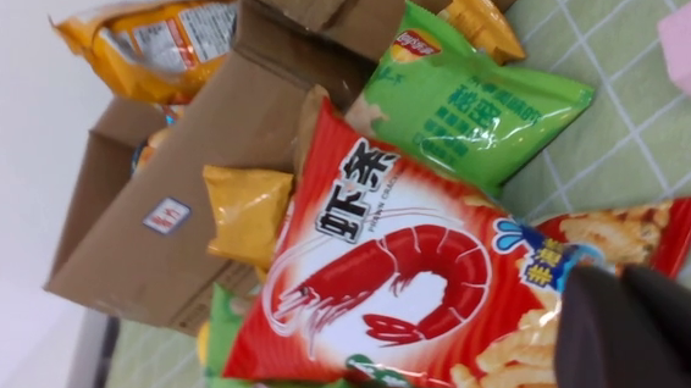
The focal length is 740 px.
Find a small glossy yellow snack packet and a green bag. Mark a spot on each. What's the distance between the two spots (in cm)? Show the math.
Small glossy yellow snack packet: at (250, 198), depth ≈ 52.3 cm
Green bag: at (473, 117), depth ≈ 41.6 cm
Gap in the image plane ≈ 14.6 cm
Depth gap = 52.3 − 41.6 = 10.7 cm
Distance = √(gap in the image plane² + depth gap²) = √(14.6² + 10.7²) = 18.1 cm
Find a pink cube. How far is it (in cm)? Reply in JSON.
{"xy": [686, 29], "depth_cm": 33.5}
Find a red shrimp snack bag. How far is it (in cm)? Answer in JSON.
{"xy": [399, 271], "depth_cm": 34.2}
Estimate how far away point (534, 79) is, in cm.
41.8
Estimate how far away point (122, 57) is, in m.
0.507
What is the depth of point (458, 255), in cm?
33.3
